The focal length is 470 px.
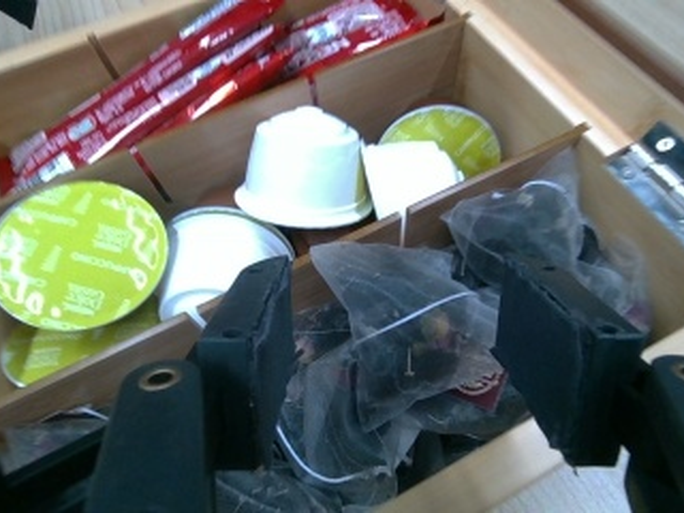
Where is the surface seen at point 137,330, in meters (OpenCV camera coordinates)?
(-0.069, 0.025, 0.158)

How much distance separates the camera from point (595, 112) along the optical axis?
0.155m

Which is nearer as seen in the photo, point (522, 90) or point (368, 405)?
point (368, 405)

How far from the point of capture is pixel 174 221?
16.7 centimetres

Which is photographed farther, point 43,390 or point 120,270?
point 120,270

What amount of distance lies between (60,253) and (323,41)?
0.460ft

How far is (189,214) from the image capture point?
167mm

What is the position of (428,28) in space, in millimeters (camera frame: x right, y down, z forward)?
(35, -91, 184)

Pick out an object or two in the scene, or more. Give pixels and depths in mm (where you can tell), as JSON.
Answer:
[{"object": "divider", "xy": [306, 289], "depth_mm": 147}, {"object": "clear pyramid tea bag", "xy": [407, 321]}]

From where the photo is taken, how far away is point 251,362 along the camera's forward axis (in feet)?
0.221

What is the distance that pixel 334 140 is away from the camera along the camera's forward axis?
0.160 m

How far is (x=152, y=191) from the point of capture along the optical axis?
181mm

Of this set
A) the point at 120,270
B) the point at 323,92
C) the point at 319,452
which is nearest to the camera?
the point at 319,452

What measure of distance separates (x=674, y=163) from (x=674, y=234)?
0.078 ft

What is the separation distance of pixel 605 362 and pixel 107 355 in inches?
4.75

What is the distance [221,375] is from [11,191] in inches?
7.57

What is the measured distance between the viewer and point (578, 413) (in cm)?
6.8

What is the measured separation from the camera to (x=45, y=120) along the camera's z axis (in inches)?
8.32
